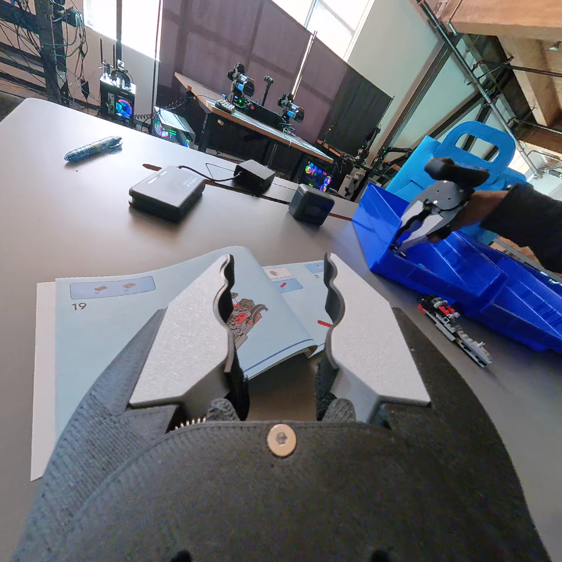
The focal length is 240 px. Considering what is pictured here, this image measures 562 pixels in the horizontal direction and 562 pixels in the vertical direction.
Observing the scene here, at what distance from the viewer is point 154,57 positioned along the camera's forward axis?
8.248 feet

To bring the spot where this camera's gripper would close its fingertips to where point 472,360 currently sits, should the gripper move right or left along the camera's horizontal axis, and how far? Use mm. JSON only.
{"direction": "right", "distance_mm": 285}

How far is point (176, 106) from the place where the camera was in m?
2.63

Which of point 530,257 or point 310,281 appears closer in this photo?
point 310,281

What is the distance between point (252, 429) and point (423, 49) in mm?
5937

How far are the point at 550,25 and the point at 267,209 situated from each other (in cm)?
463.2

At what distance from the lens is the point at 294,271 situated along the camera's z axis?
0.33m

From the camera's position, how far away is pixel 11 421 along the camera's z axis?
0.377 ft

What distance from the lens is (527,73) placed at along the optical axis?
13.996 feet

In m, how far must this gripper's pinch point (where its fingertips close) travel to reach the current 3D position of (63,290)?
0.16

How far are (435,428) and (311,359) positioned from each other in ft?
0.56

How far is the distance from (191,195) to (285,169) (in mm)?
4284

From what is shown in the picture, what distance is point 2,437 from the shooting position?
0.361ft

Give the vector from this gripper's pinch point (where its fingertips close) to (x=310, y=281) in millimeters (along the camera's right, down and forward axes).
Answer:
(40, 16, 172)

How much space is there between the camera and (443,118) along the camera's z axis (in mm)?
4984

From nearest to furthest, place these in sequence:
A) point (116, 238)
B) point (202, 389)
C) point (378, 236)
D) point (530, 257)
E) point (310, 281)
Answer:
1. point (202, 389)
2. point (116, 238)
3. point (310, 281)
4. point (378, 236)
5. point (530, 257)

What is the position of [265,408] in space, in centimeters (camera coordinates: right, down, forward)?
(-1.2, 9.2, 17.1)

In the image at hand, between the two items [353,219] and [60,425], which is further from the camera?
[353,219]

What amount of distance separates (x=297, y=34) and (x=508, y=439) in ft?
14.08

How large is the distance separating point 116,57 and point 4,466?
3689 mm

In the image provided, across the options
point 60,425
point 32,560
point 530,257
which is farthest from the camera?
point 530,257

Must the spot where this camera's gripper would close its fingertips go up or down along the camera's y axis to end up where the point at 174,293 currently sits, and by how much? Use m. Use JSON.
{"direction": "down", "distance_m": 0.027}

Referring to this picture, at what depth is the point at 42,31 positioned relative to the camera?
170.7 centimetres

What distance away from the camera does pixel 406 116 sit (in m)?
4.44

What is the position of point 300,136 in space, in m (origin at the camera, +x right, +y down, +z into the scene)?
(0.320, -2.380, 3.876)

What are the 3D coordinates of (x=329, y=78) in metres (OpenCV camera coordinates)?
(0.723, -3.021, 3.519)
